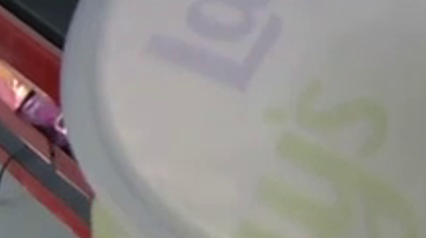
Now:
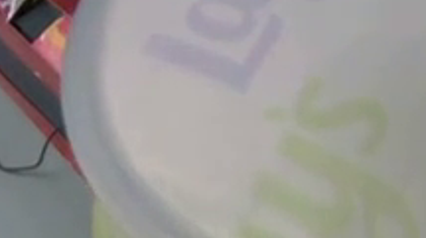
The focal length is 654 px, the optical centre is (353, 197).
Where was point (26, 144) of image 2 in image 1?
out of view
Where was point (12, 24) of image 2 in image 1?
out of view
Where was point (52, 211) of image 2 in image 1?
out of view
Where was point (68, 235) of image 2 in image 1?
out of view
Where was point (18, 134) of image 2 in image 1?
out of view
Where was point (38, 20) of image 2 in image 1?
out of view
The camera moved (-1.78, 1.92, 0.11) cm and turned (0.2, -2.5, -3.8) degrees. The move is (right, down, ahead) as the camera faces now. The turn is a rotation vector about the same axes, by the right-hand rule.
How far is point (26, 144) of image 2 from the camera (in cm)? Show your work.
Match in image 1: out of view, so can't triangulate
Depth by eye ~ 149.9 cm
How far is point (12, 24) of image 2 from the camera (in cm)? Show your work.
Match in image 1: out of view, so can't triangulate
Depth by eye ~ 101.3 cm
